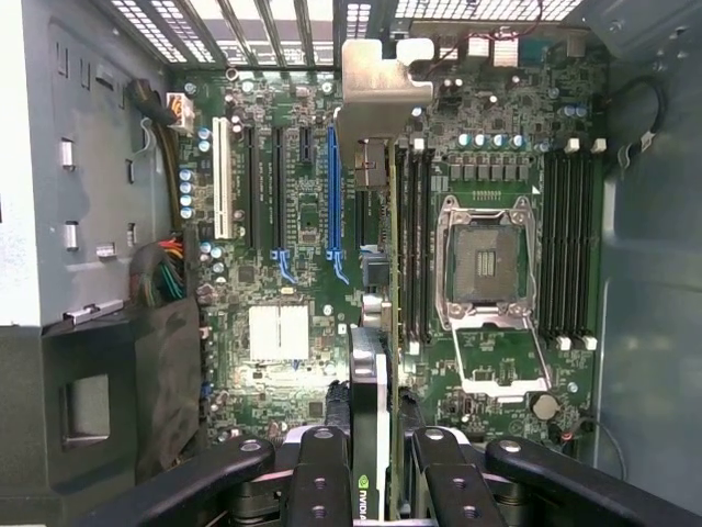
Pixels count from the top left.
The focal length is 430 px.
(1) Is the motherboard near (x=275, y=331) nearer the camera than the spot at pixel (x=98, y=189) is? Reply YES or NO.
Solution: NO
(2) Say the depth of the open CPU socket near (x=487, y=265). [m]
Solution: 0.331 m
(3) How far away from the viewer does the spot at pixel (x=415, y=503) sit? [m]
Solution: 0.096 m
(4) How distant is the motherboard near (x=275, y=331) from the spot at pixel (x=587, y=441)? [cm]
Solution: 26.7 cm
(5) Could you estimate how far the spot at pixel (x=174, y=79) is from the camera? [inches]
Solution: 12.3 in
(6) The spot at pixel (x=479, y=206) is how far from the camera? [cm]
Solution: 32.8 cm
